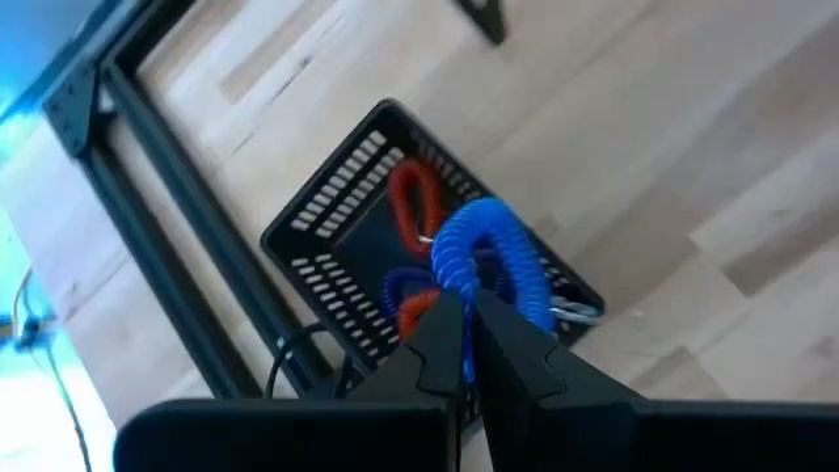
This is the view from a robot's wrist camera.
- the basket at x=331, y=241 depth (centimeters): 28.4
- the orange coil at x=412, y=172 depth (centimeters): 26.8
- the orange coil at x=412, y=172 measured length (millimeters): 61
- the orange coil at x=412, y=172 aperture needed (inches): 1.2
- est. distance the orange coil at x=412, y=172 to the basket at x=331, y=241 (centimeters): 7.2
